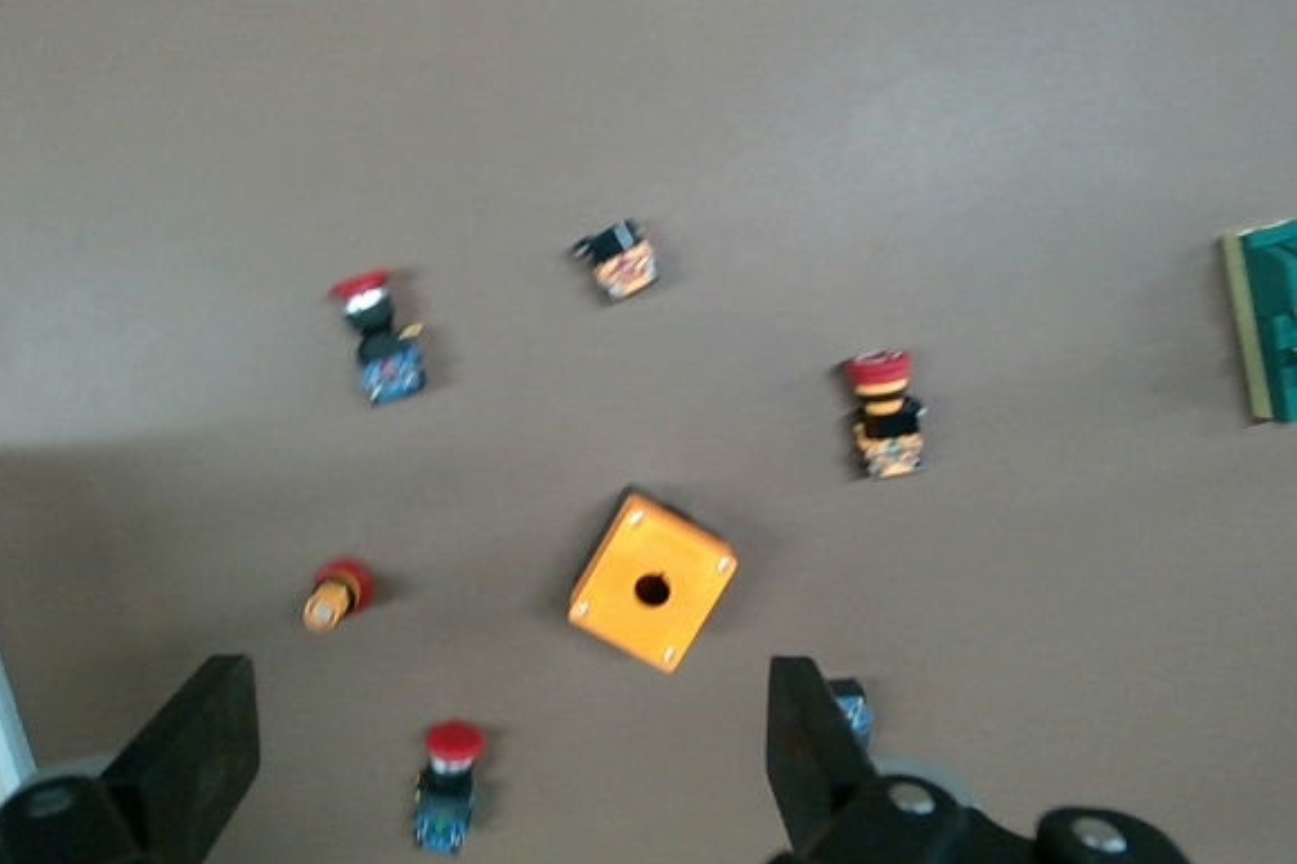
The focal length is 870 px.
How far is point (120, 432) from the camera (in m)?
0.57
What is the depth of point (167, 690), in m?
0.59
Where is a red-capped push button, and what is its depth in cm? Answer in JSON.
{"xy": [443, 786], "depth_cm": 57.0}
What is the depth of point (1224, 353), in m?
0.55
